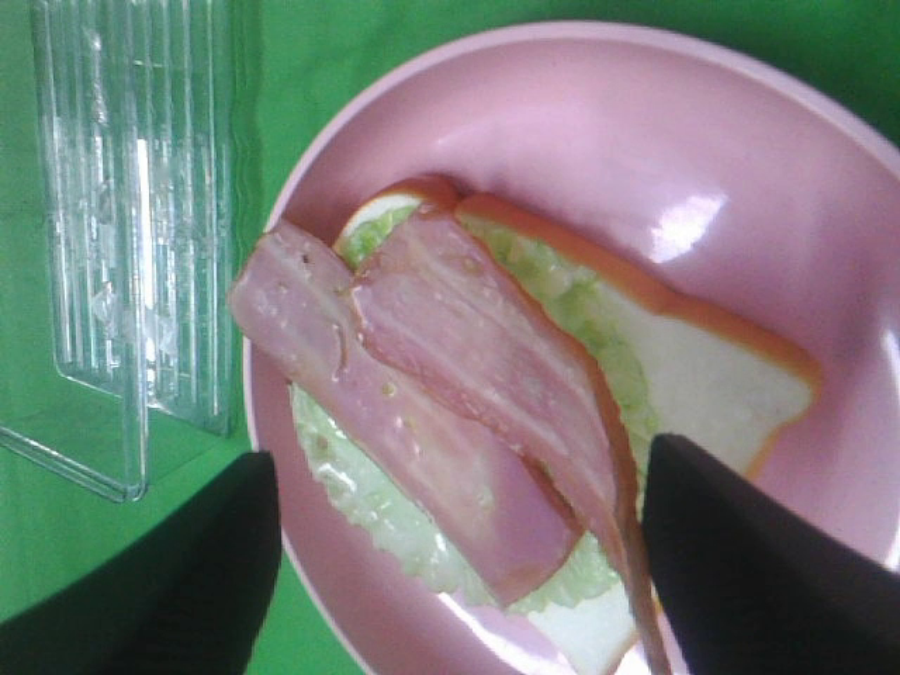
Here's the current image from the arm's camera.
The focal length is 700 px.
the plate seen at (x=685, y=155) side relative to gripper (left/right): Right
